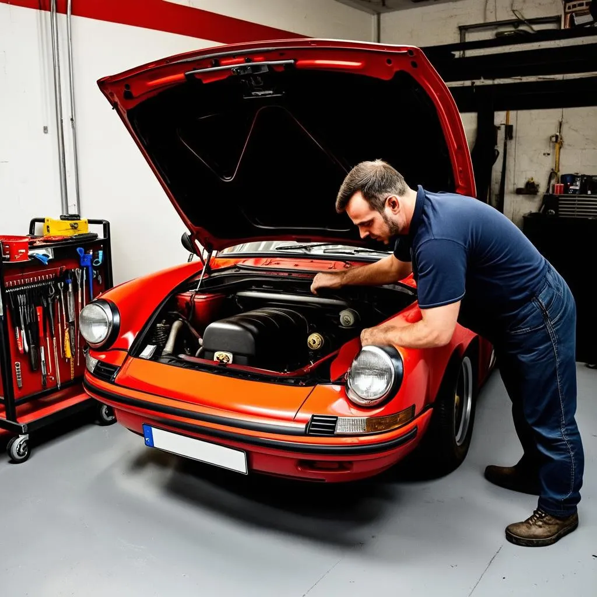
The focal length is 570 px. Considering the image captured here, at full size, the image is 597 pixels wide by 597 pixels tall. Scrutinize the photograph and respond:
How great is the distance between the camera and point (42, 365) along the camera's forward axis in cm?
302

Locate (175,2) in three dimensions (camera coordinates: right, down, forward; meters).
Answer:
(-0.96, -2.31, 4.42)

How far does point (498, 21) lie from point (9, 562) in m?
6.66

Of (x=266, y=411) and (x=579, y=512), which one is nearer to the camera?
(x=266, y=411)

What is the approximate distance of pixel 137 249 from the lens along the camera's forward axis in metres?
4.47

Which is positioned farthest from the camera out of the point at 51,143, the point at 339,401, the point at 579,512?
the point at 51,143

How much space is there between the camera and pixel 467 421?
9.19ft

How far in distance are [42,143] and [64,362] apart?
149 cm

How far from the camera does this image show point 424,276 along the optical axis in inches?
73.4

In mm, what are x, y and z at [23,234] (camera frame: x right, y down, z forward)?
(-1756, -411, 3615)

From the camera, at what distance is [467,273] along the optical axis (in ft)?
6.76

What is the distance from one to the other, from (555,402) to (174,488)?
1.61m

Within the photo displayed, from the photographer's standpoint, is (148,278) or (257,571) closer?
(257,571)

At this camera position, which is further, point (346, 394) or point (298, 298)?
point (298, 298)

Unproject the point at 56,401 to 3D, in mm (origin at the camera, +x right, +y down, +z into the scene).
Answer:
(-1331, 570, 3125)

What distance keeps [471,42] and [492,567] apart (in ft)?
15.3

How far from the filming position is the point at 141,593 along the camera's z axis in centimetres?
187

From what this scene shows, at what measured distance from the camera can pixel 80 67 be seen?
3.85 m

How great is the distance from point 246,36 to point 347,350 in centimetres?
389

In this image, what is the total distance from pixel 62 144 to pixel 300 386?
8.79 ft

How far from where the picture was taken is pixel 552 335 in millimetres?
2082

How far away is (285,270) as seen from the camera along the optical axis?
296 cm

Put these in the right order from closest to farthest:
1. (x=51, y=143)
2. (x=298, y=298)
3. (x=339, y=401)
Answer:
(x=339, y=401) < (x=298, y=298) < (x=51, y=143)
